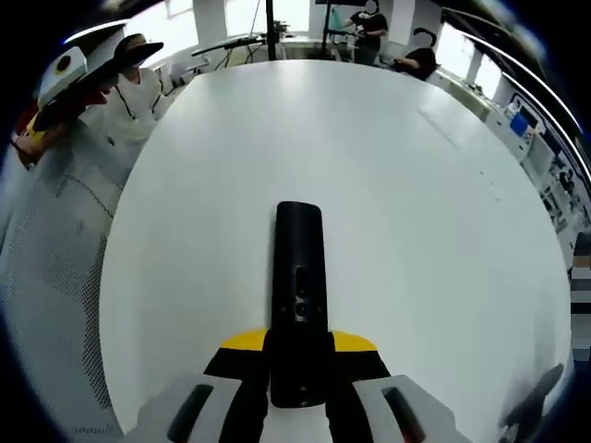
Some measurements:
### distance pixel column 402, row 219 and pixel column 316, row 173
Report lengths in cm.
around 9.8 cm

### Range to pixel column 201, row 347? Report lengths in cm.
around 11.6 cm

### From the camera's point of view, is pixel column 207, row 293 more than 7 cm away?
yes

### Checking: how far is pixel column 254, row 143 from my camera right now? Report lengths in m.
around 0.219 m

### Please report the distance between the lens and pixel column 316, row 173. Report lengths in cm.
around 19.3 cm

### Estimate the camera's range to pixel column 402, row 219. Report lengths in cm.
around 17.0 cm

